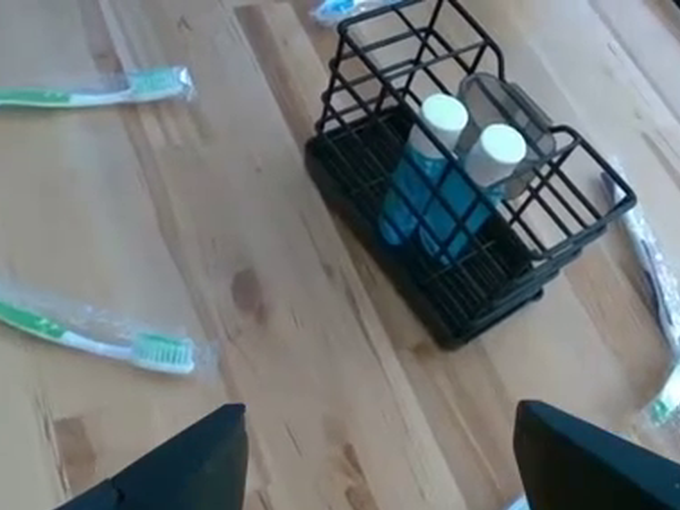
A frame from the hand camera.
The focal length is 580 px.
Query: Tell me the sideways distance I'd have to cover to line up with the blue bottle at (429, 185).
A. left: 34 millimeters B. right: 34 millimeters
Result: B.
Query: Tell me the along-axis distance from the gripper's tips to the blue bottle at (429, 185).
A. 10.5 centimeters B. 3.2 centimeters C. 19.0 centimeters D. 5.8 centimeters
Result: C.
